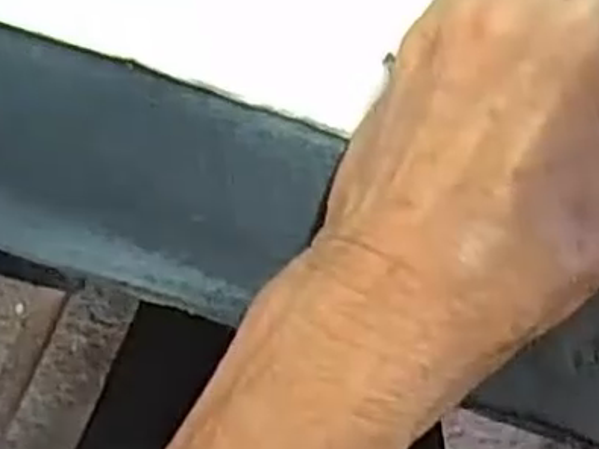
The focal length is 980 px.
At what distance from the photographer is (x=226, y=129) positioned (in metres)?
0.240

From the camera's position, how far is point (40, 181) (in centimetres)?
23.3

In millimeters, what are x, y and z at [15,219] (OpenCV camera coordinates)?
(-67, -1, 230)

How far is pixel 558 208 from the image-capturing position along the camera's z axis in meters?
0.200

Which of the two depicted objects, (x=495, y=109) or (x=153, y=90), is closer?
(x=495, y=109)

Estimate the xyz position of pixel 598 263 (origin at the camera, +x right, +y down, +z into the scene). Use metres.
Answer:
(0.063, 0.008, 0.209)

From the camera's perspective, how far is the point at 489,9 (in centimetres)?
20.3

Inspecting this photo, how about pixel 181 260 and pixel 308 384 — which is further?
pixel 181 260

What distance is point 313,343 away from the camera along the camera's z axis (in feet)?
0.663

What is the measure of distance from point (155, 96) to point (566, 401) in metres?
0.127

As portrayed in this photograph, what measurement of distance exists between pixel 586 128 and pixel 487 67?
0.023 meters

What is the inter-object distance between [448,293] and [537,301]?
0.76 inches

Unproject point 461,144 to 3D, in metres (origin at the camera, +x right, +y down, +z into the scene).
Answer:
(0.033, -0.016, 0.198)

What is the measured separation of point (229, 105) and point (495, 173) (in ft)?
0.245

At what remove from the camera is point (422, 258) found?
0.197 m

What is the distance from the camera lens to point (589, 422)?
0.247m

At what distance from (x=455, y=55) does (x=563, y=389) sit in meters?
0.093

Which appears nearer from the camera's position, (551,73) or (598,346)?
(551,73)

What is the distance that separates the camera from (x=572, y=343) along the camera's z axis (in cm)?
24.8

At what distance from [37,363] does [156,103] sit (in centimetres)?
64.3

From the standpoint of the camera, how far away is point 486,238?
194 millimetres
